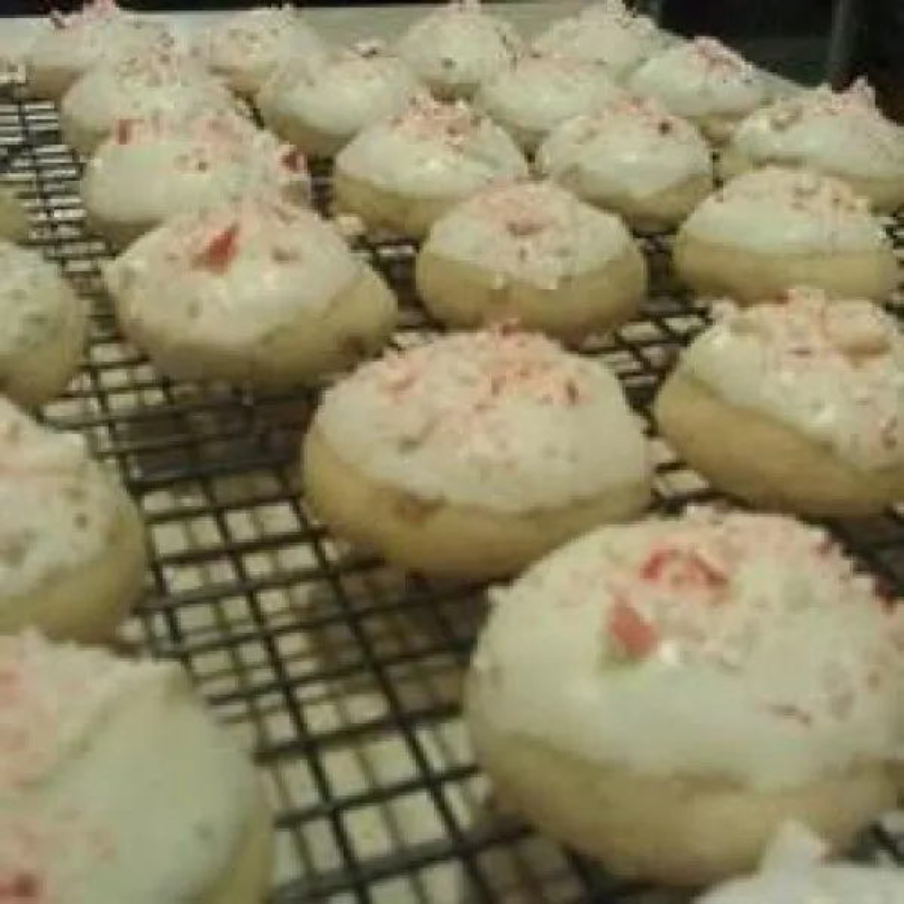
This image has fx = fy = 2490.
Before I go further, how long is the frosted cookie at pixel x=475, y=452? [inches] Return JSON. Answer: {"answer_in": 1.9}
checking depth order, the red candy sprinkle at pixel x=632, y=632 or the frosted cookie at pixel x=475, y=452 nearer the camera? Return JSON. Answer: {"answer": "red candy sprinkle"}
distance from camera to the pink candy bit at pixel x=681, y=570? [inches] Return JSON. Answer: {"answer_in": 11.8}
